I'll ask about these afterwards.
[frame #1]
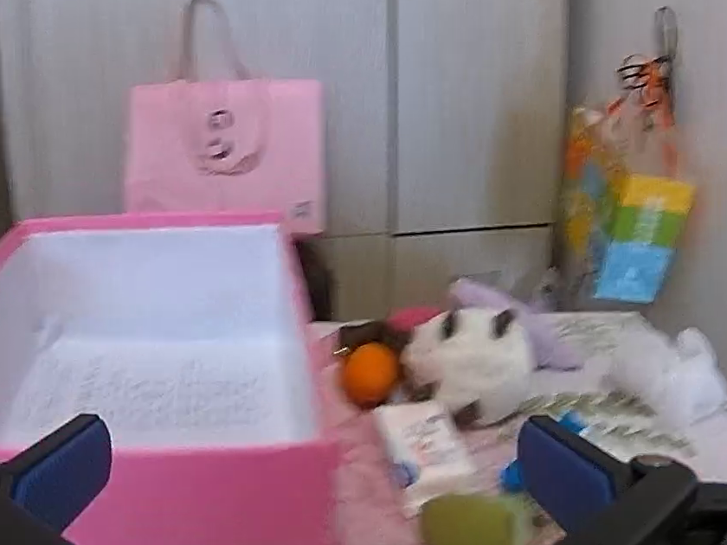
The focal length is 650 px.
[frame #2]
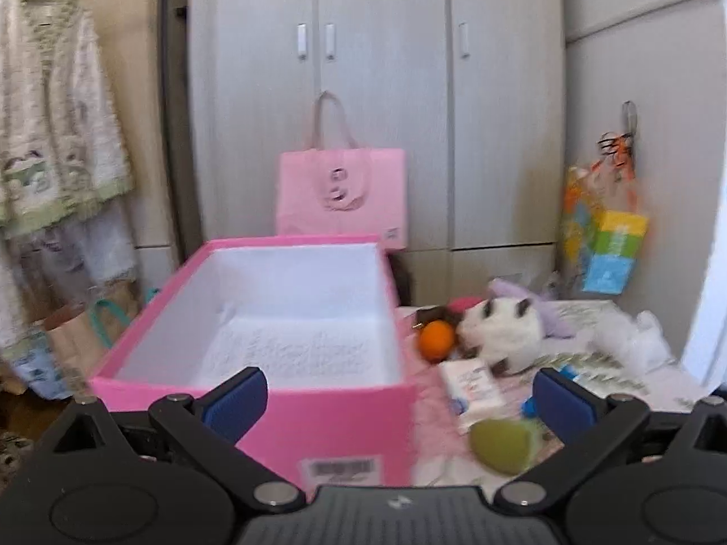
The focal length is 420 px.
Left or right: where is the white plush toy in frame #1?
Right
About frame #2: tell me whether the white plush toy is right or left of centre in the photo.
Right
